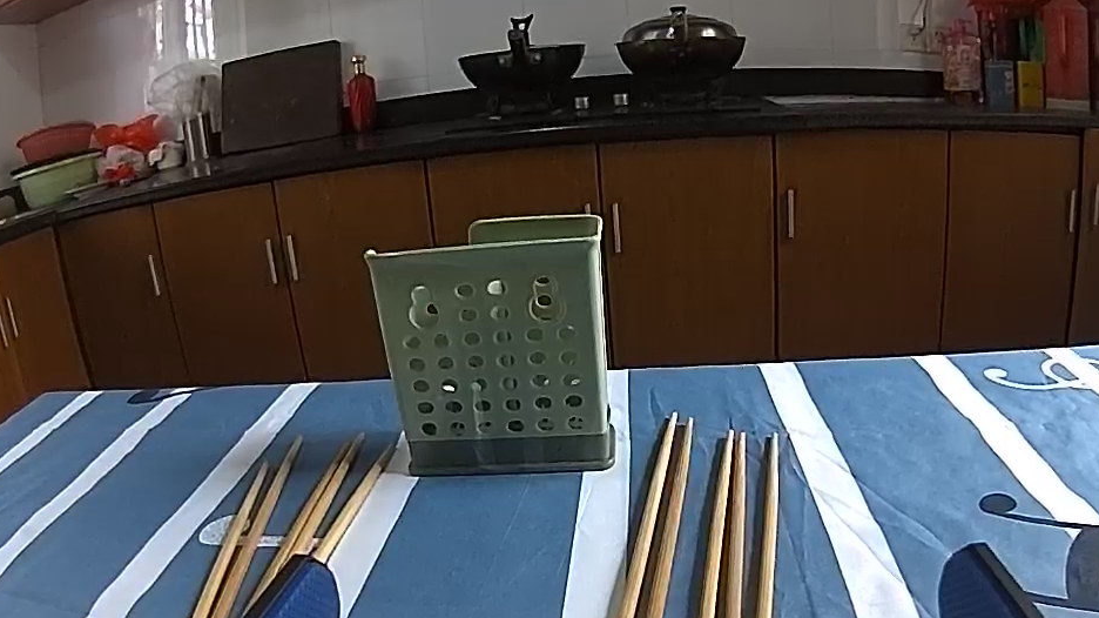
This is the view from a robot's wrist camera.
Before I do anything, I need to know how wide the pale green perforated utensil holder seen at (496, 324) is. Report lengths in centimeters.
12.9 cm.

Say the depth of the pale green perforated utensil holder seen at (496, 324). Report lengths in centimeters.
40.1 cm.

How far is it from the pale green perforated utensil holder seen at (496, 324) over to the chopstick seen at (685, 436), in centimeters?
14.2 cm.

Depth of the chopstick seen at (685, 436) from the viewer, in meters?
0.461 m.

